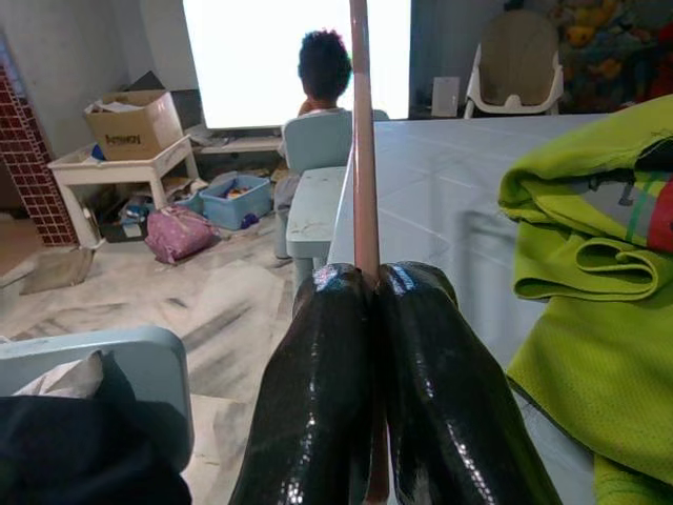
[request] delta depth the surface at (x=217, y=464) vs the surface at (x=128, y=337)? Give it in mm. A rough figure will do.
[reply] Approx. 613 mm.
[request] Estimate depth: the surface at (x=22, y=355). Give it in mm. A rough figure will do.
[reply] Approx. 401 mm.
[request] Is the gap between the camera and the surface at (x=640, y=314) smaller than 500 mm? (Y/N)
[reply] Y.
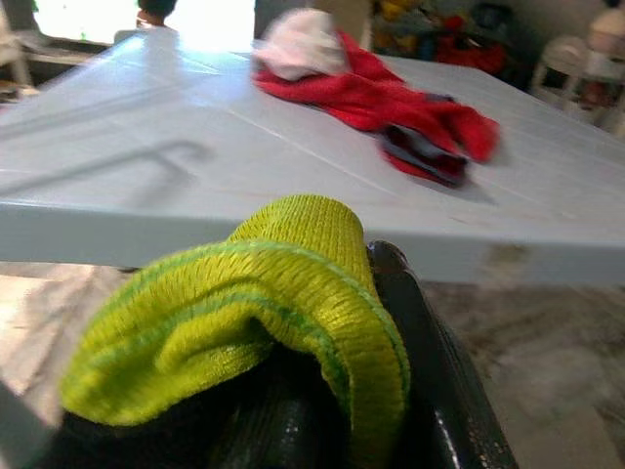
[request] delta depth the surface at (x=269, y=105) vs the surface at (x=270, y=358)? Give it in mm. A rough figure will do.
[reply] Approx. 409 mm.
[request] Estimate depth: the yellow-green knit garment seen at (x=284, y=284). Give it in mm. A rough figure will do.
[reply] Approx. 53 mm.
[request] Is the gap between the camera and the surface at (x=409, y=235) smaller than 200 mm? (Y/N)
[reply] N.
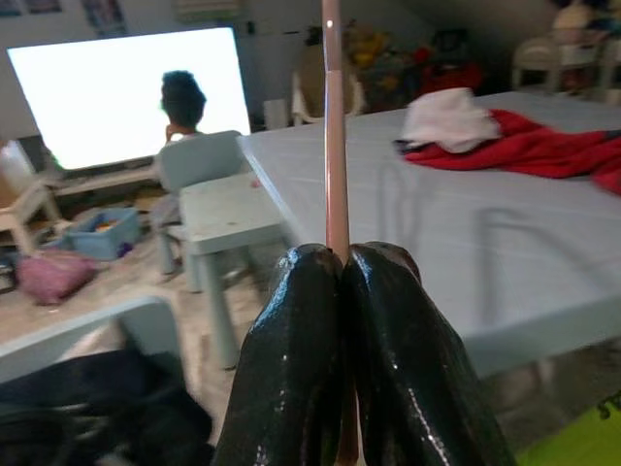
[request] delta depth the surface at (x=237, y=238) vs the surface at (x=402, y=216)? Give it in mm. A rough figure will do.
[reply] Approx. 684 mm.
[request] Estimate depth: the surface at (x=516, y=172). Give it in mm. A rough figure will do.
[reply] Approx. 524 mm.
[request] Is the gap between the camera and the surface at (x=375, y=350) smaller than 150 mm? (Y/N)
[reply] Y.
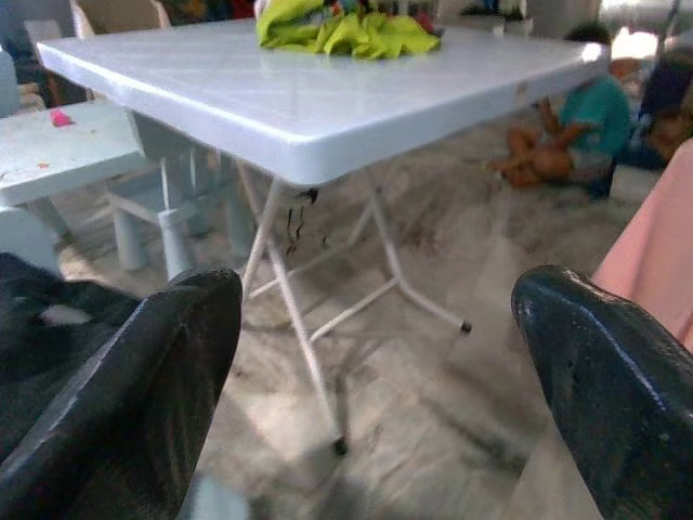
[request] Estimate depth: the surface at (x=389, y=403). Give it in mm. A rough figure will do.
[reply] Approx. 1069 mm.
[request] Is the gap between the camera and the surface at (x=399, y=358) smaller than 600 mm? (Y/N)
[reply] N.
